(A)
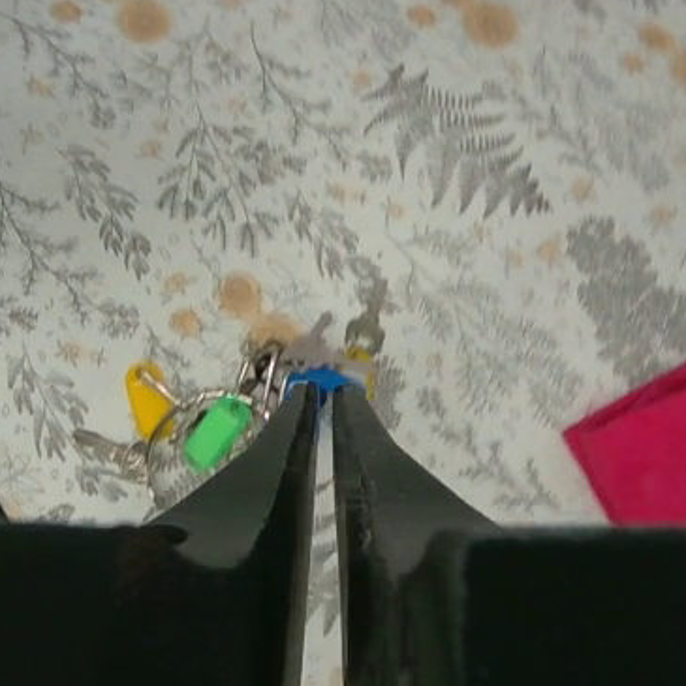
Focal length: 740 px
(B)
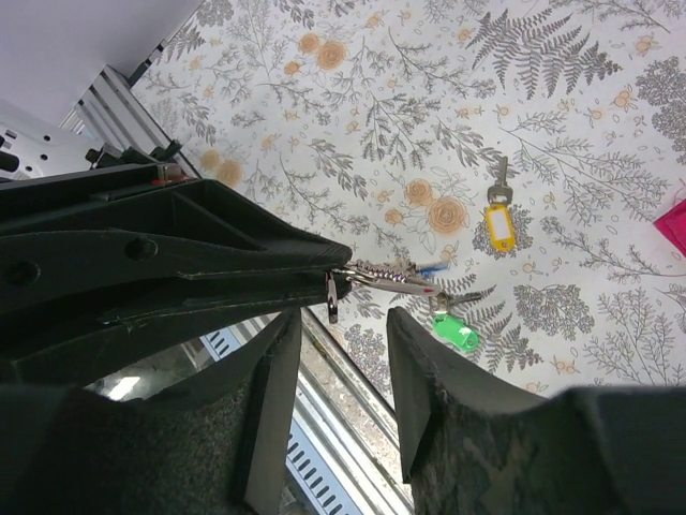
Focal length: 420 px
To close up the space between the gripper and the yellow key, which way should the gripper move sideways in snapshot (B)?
Right.
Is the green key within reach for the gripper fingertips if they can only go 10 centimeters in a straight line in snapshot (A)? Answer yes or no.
No.
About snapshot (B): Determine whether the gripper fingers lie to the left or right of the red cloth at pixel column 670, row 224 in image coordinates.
Left.
